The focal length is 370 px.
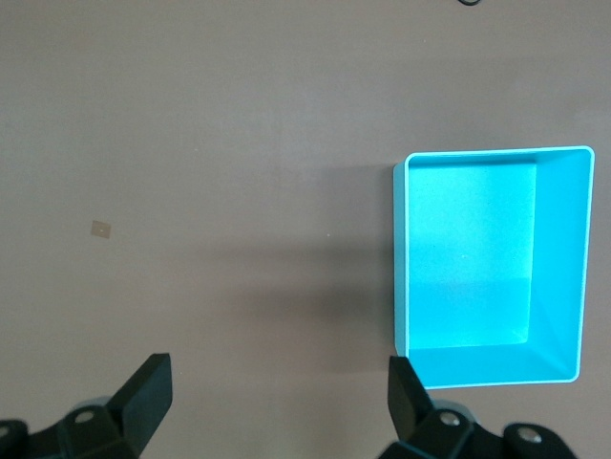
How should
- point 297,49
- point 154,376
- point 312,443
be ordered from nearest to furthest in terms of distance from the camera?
point 154,376 → point 297,49 → point 312,443

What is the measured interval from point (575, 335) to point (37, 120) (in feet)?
2.719

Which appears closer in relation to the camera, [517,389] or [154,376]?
[154,376]

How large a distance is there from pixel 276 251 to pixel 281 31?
12.79 inches

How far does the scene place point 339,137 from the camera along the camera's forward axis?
553mm

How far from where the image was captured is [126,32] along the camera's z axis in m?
0.529

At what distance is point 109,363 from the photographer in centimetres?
60.0

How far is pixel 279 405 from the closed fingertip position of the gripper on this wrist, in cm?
50.7

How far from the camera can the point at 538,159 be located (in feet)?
1.752

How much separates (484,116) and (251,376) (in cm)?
54.7

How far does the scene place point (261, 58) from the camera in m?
0.536

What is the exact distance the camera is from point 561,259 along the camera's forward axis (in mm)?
524

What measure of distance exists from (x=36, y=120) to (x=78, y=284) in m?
0.256

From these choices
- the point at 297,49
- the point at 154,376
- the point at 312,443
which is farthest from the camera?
the point at 312,443

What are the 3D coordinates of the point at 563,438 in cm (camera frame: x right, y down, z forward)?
(43.7, 35.4, 62.5)

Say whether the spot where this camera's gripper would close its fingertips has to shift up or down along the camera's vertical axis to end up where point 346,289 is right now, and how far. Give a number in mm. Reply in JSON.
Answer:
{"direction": "down", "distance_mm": 32}

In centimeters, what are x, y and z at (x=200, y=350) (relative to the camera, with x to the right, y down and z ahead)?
(-17.5, 19.4, 59.8)

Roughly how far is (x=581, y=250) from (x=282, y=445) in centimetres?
54.9

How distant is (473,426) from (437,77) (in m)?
0.541

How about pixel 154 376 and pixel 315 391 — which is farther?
pixel 315 391

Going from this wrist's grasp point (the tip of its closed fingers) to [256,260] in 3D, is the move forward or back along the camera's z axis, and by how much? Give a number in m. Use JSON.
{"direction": "forward", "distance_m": 0.414}

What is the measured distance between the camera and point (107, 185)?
560mm

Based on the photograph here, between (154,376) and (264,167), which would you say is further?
(264,167)

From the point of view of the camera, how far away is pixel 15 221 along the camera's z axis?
56.6 centimetres

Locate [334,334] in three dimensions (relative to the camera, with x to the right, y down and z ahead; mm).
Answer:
(43, 166, 596)

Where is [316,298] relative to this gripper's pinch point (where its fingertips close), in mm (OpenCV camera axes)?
(24, 48, 424)

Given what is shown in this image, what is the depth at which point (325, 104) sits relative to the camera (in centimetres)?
54.6
